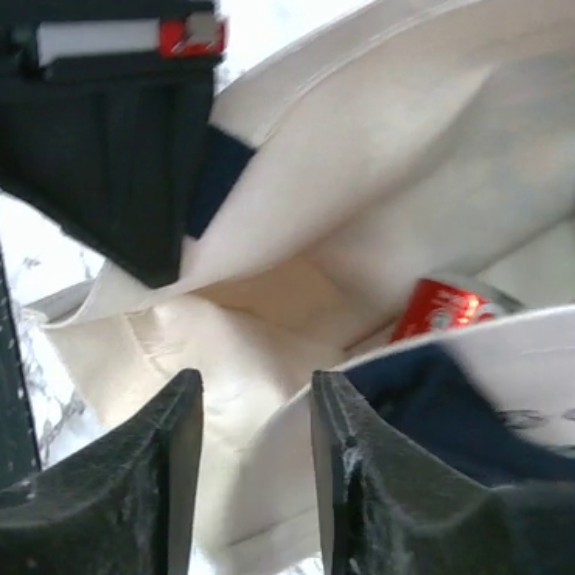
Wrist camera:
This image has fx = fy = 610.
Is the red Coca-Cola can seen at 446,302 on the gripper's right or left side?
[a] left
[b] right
b

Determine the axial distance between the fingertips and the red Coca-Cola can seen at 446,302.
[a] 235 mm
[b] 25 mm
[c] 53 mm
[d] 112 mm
d

